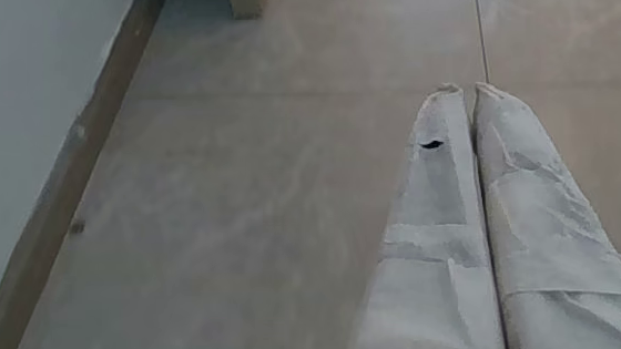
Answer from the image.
- So is the spot at pixel [263, 40] further from the camera than 3 m, would you say?
= nope
- Range to the spot at pixel [118, 314] (m)? Just the number.
= 0.931
- how about the spot at pixel [46, 134], is it farther than 0.6 m from the camera
= yep
